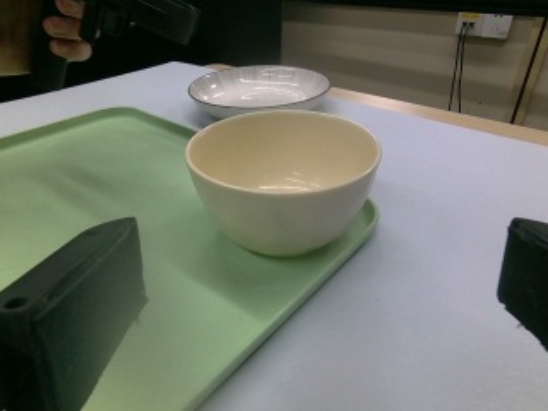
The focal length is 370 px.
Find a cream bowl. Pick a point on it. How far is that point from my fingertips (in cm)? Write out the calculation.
Where the fingertips would meet: at (316, 233), depth ≈ 11.2 cm
Cream bowl: at (283, 177), depth ≈ 29.8 cm
Ahead = object depth − fingertip depth = 29.8 − 11.2 = 18.6 cm
Right of the fingertips ≈ -1.1 cm
Down from the fingertips ≈ -3.2 cm
Total distance = √(ahead² + right² + down²) = √(18.6² + (-1.1)² + (-3.2)²) = 18.9 cm
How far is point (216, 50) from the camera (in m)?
1.050
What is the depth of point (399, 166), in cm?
34.3
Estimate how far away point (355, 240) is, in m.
0.237
